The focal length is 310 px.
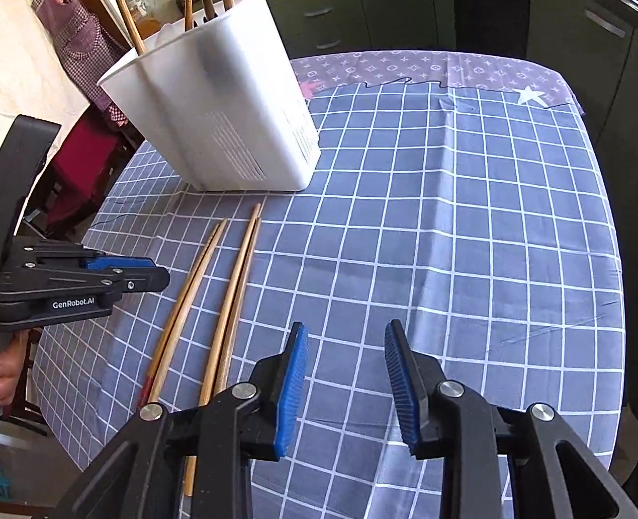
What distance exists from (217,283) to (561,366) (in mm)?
254

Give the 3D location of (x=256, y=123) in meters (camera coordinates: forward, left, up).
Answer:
(0.187, 0.042, 0.089)

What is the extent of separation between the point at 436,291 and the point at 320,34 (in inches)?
69.27

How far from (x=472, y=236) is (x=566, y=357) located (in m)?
0.105

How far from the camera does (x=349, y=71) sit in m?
0.330

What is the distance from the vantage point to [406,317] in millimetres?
183

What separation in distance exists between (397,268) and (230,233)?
144 millimetres

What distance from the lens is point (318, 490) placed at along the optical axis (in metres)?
0.150

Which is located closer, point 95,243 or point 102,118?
point 95,243

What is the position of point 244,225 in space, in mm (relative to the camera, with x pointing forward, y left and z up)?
(259, 64, 29)

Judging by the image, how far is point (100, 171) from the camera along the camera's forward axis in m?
1.126

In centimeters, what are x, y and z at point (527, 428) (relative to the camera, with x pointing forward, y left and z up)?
(5.7, -5.2, -4.4)

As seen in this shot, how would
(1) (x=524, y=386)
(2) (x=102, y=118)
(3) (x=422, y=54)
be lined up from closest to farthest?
(1) (x=524, y=386) < (3) (x=422, y=54) < (2) (x=102, y=118)

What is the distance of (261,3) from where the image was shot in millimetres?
137

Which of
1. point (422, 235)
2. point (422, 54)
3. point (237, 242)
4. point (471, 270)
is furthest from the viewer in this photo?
point (422, 54)

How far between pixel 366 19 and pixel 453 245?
1.727 meters

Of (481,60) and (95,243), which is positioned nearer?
(481,60)

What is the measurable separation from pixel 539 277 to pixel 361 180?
0.154 meters

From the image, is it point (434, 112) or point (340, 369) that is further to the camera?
point (434, 112)

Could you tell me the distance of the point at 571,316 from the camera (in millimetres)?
146

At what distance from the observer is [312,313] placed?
20.4 cm

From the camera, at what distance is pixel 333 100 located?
0.305 m

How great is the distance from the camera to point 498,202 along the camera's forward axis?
19.7 cm
